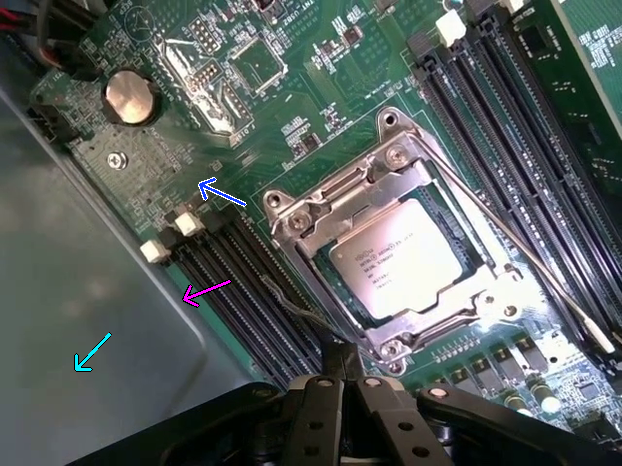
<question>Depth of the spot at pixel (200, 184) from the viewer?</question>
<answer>About 16.3 cm</answer>
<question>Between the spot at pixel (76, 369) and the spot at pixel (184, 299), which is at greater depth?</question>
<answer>The spot at pixel (184, 299)</answer>
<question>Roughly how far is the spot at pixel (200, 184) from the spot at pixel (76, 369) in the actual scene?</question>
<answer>About 8.2 cm</answer>
